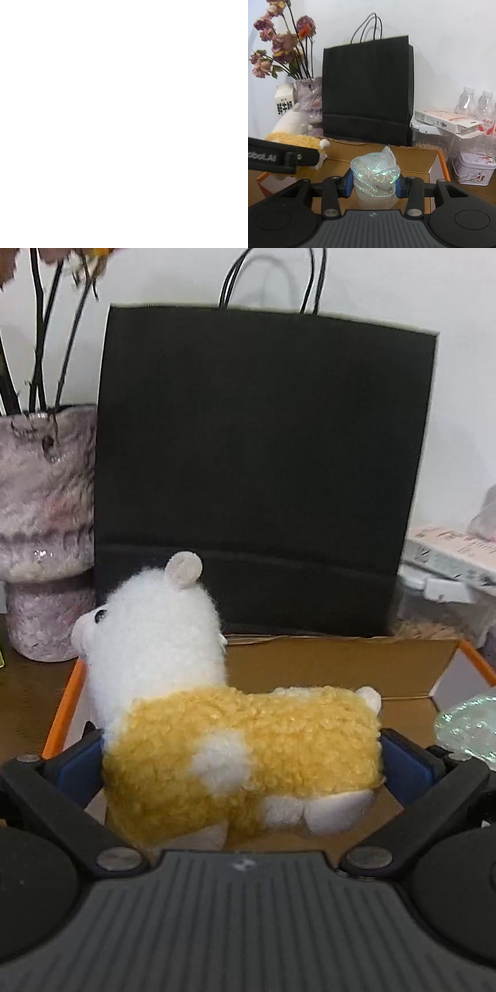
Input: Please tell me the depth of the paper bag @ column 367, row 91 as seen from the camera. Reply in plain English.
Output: Depth: 33.4 cm.
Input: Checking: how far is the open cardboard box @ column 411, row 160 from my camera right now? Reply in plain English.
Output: About 31.9 cm from the camera.
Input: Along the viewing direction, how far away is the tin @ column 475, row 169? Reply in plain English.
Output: 24.9 cm or so.
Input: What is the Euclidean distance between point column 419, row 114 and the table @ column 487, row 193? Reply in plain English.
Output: It's about 26.4 cm.
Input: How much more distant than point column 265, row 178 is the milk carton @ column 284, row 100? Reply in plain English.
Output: The milk carton @ column 284, row 100 sits 20.8 cm further back.
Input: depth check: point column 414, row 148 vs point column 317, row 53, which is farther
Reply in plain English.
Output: Point column 317, row 53 is deeper.
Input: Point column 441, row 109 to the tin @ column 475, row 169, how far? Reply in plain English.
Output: My estimate is 19.8 cm.
